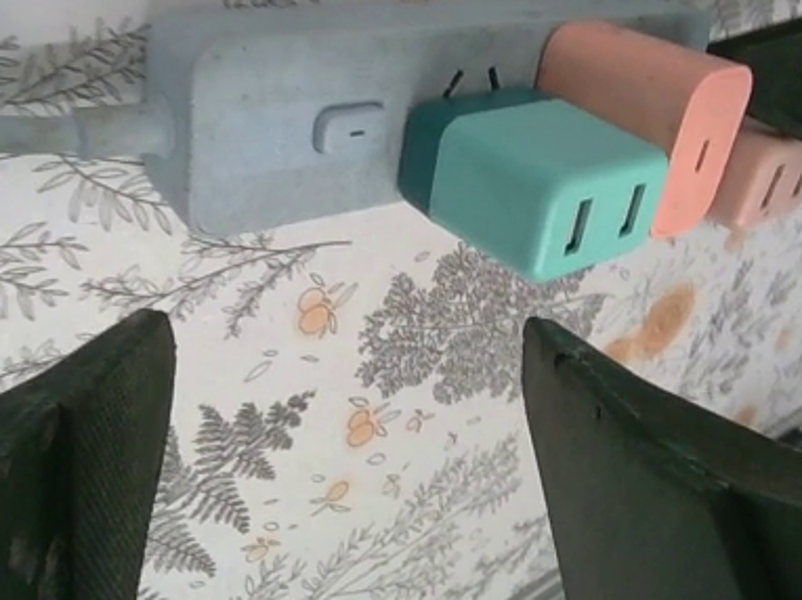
> Suppose an object were set at the exact midpoint of the socket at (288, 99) and the pink plug at (773, 170). Would it show up right of the socket in the image?
a. yes
b. no
a
> A curtain drawn sideways across the camera's view hides the pink plug at (773, 170) sooner than the socket. Was it drawn from the left or right?
a. right
b. left
a
